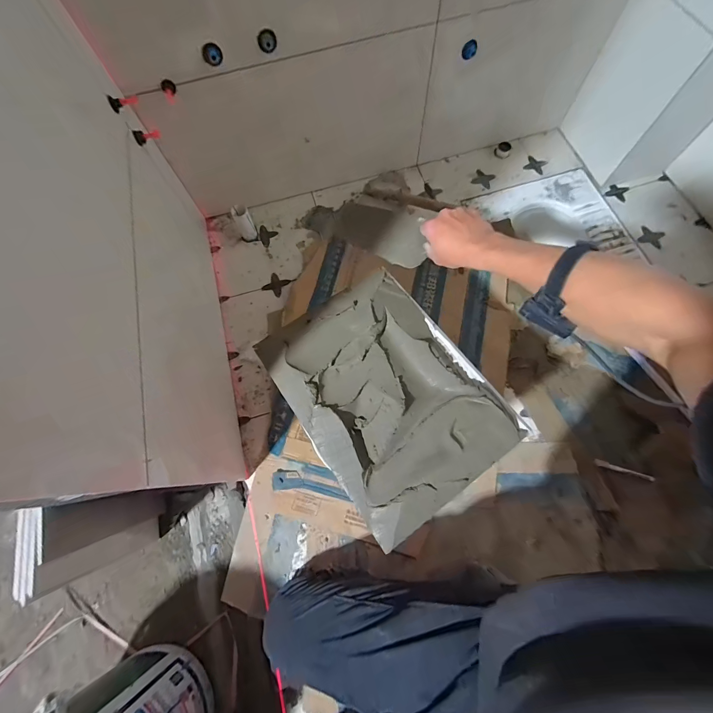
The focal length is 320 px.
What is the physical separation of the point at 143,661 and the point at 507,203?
154.5 centimetres

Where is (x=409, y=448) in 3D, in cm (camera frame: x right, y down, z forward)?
(8.2, 14.2, 49.0)

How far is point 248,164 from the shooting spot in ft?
3.423

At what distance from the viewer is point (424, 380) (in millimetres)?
525

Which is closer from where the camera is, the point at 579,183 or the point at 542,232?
the point at 579,183

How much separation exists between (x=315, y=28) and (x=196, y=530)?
134.5cm

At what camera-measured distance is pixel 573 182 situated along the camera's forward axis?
1.062 meters

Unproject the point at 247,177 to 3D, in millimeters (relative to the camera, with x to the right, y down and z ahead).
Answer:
(-366, -598, 1060)

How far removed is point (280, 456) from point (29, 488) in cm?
44.8

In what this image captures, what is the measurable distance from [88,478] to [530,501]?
36.94 inches

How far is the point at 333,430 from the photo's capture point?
486 millimetres

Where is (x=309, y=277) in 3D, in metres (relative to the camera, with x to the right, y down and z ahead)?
(-0.147, -0.247, 0.991)

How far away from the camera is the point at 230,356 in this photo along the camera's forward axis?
3.017 ft

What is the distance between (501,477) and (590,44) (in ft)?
4.346

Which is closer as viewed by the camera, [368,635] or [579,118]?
[368,635]

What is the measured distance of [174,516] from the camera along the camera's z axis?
783 mm

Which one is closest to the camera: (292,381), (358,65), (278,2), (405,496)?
(405,496)

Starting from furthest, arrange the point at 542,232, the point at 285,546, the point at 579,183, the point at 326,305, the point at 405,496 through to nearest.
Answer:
1. the point at 542,232
2. the point at 579,183
3. the point at 285,546
4. the point at 326,305
5. the point at 405,496

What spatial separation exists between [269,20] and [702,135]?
127.2 cm

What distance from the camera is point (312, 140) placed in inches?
41.31

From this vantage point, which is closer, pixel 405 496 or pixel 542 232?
pixel 405 496

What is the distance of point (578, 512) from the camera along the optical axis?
2.487ft

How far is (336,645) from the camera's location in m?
0.512
